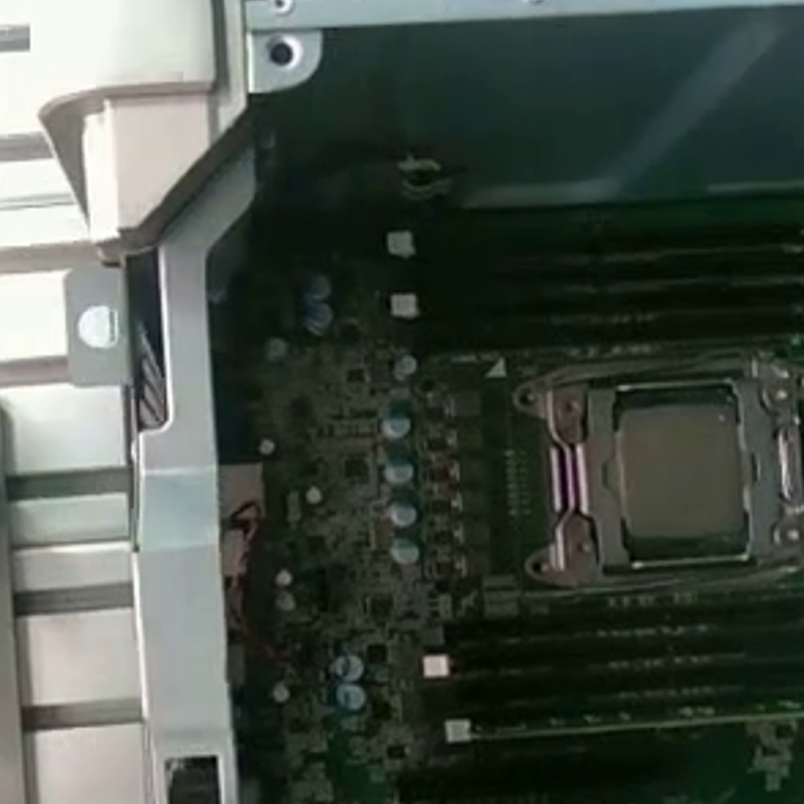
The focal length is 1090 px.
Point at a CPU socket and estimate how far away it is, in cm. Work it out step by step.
Location: (674, 455)
Edges: (551, 481), (802, 460)
Span in pixels = sqrt((802 - 551)^2 + (481 - 460)^2) = 252 px
Physical span: about 8.4 cm
Depth = focal length * physical span / span in pixels = 1090 * 8.4 / 252 = 36.3 cm
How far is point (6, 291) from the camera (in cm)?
37.6
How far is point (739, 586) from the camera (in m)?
0.36
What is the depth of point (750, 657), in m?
0.36
